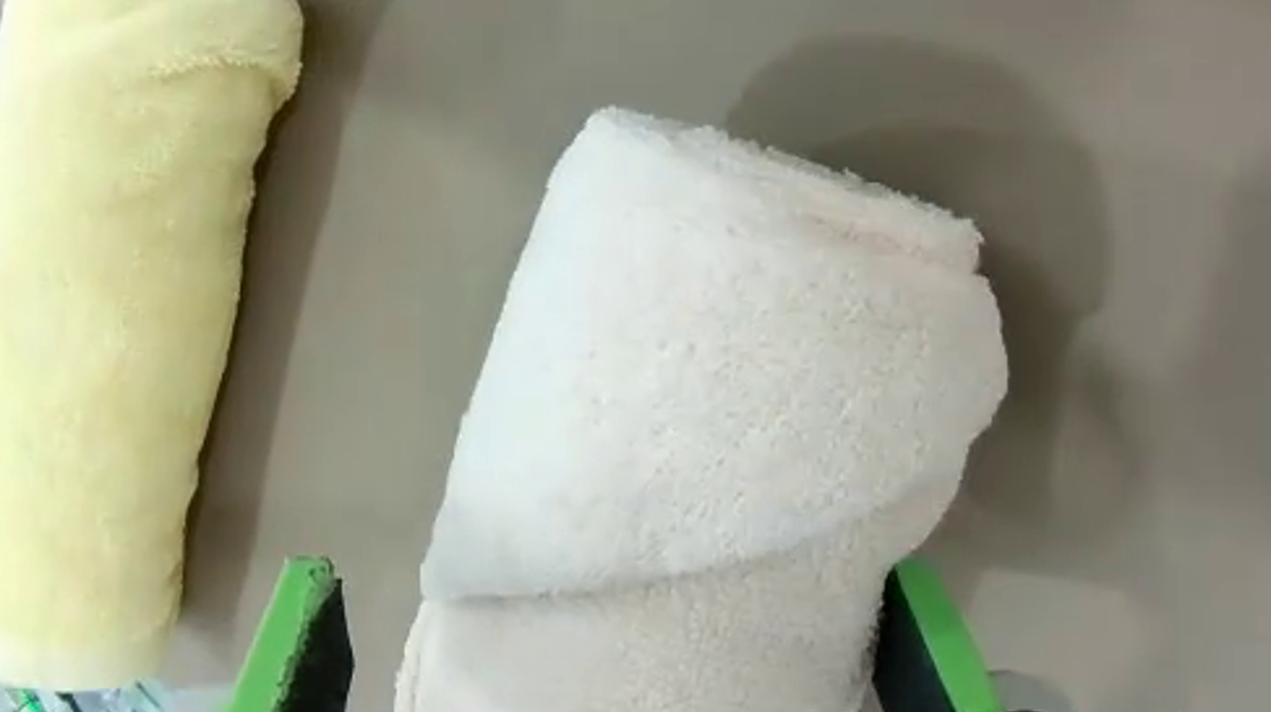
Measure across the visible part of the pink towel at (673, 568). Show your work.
True size: about 6.6 cm
Endpoints: (446, 488), (871, 638)
Size in the image = sqrt((871 - 446)^2 + (638 - 488)^2) = 451 px
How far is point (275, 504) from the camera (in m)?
0.252
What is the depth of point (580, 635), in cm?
12.6
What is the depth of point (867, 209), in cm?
11.7
